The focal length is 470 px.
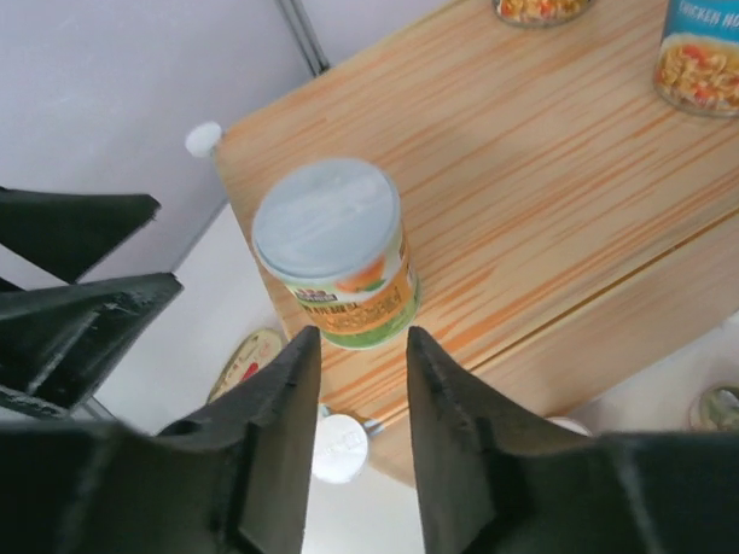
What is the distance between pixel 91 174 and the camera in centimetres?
68.5

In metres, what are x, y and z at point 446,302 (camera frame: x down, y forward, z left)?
(0.015, 0.284, -0.046)

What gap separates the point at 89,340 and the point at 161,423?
49.9cm

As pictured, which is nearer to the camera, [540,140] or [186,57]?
[540,140]

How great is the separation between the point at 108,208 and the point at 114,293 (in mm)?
95

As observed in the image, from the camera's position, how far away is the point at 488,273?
0.939 ft

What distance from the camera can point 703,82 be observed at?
0.929ft

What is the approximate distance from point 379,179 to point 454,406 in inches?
6.45

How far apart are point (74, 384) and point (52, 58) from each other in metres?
0.56

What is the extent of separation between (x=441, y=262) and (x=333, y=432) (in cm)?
12.2

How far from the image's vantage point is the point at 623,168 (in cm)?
29.8

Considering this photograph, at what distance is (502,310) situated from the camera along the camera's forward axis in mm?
270

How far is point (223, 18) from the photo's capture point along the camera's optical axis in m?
0.76

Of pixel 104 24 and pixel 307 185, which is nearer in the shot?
pixel 307 185

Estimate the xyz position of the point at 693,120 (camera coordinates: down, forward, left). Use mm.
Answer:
(-101, 301, -208)

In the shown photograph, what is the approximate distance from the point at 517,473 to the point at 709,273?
354 millimetres

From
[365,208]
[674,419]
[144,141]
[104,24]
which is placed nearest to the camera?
[365,208]

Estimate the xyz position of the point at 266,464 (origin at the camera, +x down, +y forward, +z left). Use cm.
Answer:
(2.9, 7.2, 1.6)

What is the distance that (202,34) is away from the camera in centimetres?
74.0

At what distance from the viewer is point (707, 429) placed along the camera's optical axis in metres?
0.45

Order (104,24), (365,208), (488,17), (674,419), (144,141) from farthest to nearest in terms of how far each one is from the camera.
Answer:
(144,141)
(104,24)
(674,419)
(488,17)
(365,208)

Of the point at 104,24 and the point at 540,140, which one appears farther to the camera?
the point at 104,24

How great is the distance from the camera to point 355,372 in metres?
0.28
